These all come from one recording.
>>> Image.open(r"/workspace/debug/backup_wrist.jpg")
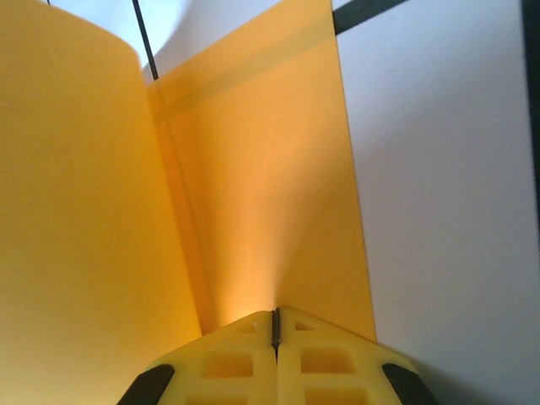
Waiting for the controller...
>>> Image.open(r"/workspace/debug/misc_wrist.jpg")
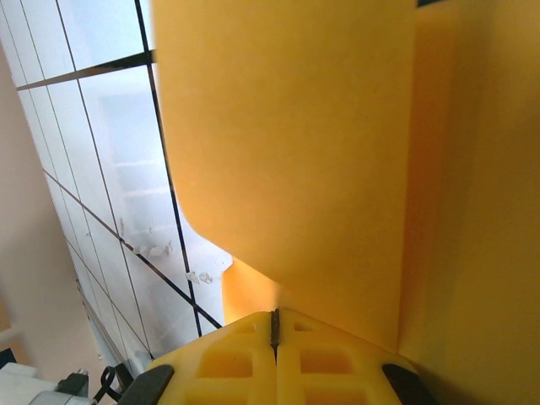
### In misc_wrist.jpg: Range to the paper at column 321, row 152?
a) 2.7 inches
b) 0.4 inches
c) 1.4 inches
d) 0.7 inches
a

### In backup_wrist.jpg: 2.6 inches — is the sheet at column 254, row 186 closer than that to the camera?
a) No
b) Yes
a

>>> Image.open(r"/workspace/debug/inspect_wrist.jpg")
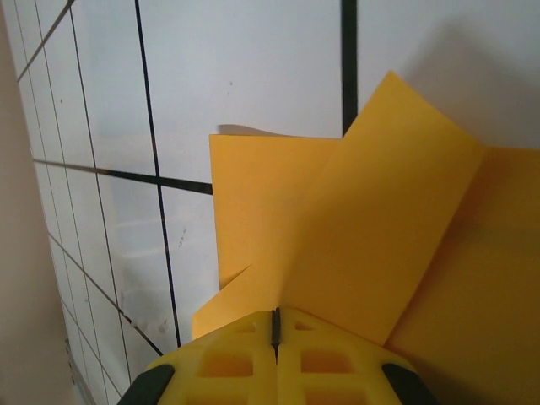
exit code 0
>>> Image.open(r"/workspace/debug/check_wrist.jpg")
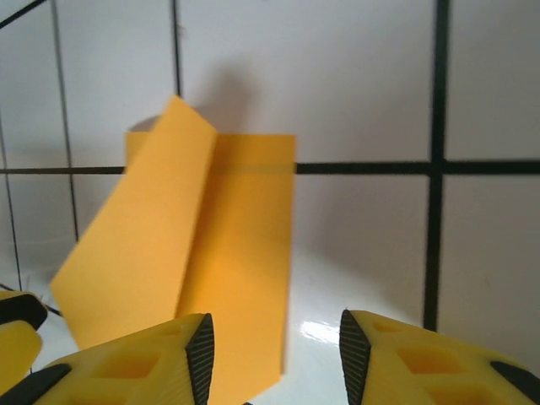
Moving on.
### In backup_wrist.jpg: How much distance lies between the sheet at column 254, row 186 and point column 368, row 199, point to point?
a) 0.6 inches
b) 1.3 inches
b

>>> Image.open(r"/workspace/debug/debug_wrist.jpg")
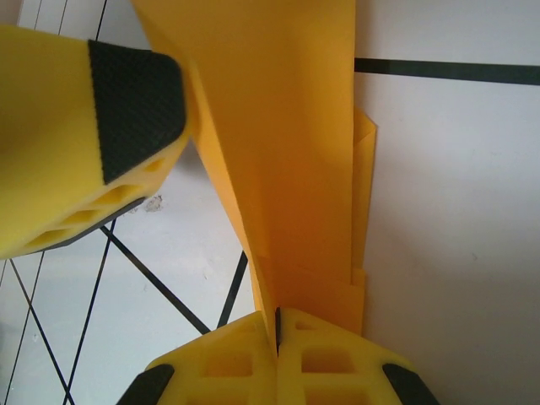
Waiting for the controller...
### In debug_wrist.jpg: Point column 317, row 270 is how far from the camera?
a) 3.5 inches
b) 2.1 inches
a

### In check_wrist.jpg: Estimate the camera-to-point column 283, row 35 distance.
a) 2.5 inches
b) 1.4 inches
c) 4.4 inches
c

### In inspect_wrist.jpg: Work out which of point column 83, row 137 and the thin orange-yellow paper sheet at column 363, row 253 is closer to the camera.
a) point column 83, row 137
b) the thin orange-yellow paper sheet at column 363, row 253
b

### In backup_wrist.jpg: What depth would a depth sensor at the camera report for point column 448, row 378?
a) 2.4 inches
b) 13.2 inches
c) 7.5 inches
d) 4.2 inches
a

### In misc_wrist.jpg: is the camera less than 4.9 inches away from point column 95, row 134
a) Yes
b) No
b

